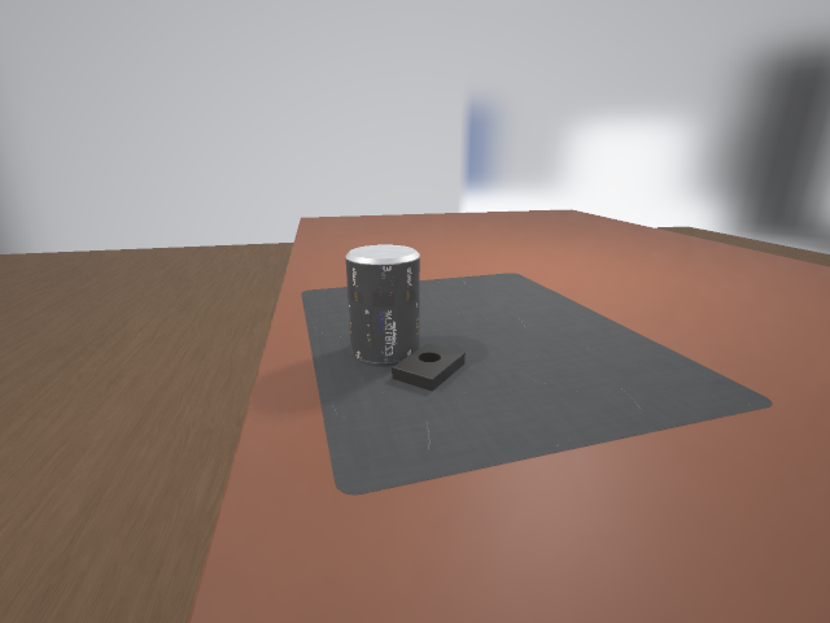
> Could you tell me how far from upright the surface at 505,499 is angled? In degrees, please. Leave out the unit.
90
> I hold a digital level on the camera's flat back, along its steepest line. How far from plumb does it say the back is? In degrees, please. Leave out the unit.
20
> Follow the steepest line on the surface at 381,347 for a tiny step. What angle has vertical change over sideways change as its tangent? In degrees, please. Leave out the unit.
90
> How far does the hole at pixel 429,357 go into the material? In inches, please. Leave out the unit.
0.4
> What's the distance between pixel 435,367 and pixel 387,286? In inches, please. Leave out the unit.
3.5
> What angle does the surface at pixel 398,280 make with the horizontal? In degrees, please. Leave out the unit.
90
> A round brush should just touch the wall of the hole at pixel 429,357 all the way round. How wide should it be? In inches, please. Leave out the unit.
0.9
